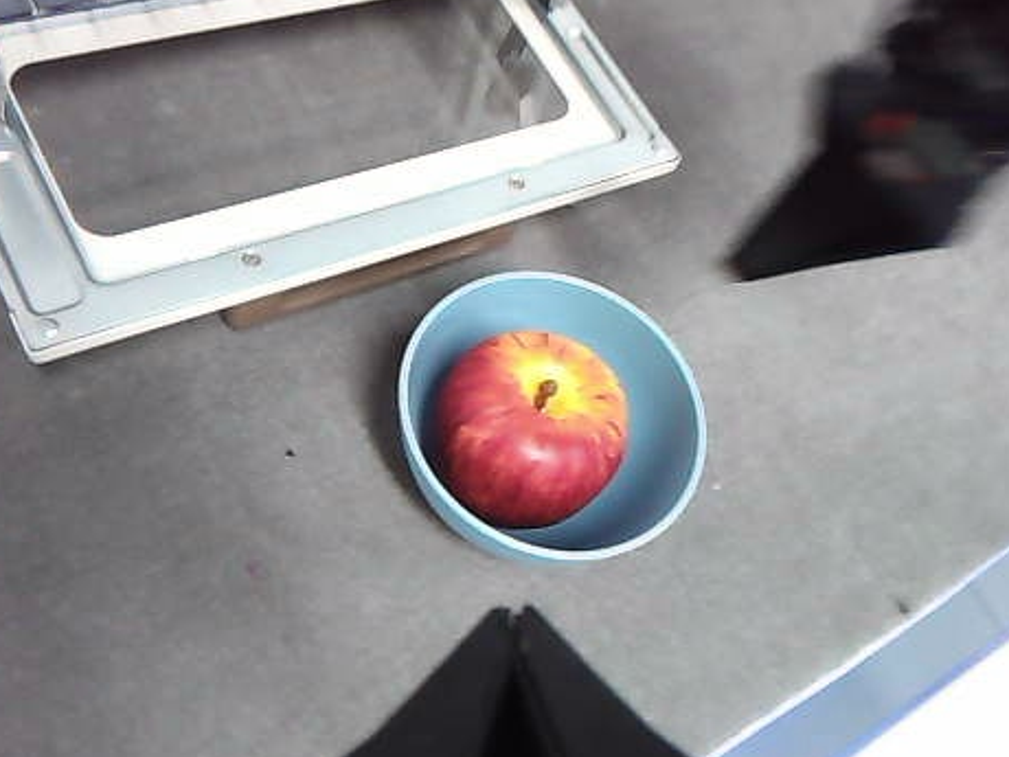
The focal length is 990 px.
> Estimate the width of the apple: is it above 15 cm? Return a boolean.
False
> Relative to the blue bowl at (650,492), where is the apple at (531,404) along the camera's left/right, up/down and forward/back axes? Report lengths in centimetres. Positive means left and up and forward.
(4.6, 3.3, -2.4)
